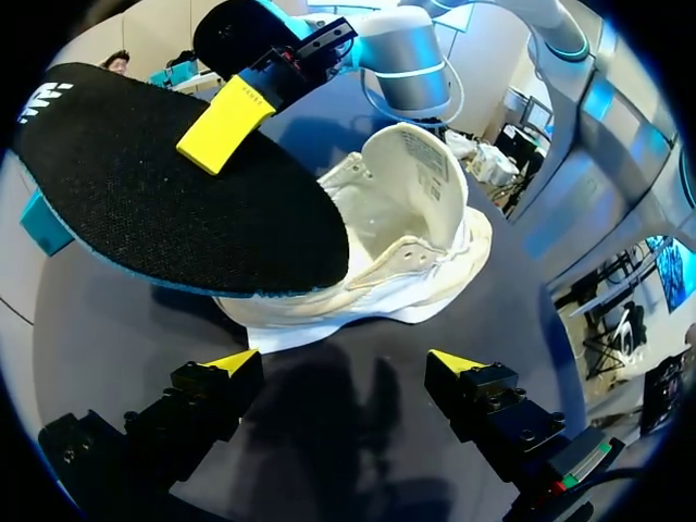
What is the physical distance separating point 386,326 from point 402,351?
2.9cm

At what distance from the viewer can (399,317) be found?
0.211 m

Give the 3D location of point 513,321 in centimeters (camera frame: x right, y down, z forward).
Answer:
(21.6, 7.1, 23.2)

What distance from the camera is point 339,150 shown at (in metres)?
0.355

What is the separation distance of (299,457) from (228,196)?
20.0 cm

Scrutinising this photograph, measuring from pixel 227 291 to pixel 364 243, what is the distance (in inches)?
6.05

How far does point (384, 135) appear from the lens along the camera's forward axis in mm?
118

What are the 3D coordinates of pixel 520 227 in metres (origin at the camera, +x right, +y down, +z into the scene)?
(0.552, -0.122, 0.567)

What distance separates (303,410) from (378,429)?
0.068 meters

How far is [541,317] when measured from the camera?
24.0 cm

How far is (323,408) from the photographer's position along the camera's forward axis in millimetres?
169

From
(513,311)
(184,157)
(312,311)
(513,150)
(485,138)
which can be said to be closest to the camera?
(184,157)

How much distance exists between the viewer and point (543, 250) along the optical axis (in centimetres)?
47.1

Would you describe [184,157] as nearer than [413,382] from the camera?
Yes

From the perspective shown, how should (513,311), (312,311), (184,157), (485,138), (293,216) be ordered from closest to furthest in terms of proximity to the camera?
(184,157) < (293,216) < (312,311) < (513,311) < (485,138)

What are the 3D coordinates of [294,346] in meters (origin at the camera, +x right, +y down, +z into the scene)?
(-0.045, 0.069, 0.187)

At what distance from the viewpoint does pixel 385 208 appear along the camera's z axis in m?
0.182

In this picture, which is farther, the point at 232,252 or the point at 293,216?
the point at 293,216

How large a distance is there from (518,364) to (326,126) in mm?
511

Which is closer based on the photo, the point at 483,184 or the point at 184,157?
the point at 184,157

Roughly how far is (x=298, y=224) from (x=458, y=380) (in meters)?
0.092

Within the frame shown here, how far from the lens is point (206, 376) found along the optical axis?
62 millimetres

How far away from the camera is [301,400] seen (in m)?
0.170
